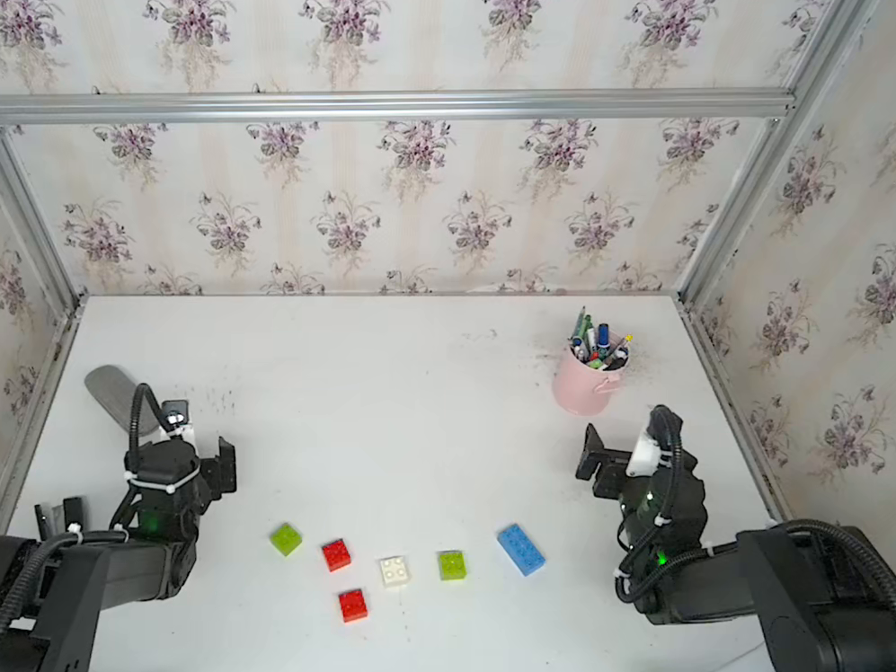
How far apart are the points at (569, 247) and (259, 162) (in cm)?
57.3
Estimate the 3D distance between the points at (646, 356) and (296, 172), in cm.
67.6
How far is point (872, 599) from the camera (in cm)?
48.0
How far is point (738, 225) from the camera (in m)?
1.114
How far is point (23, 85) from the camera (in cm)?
94.2
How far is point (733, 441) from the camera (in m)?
1.032
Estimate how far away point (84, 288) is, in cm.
123.4
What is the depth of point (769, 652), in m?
0.503
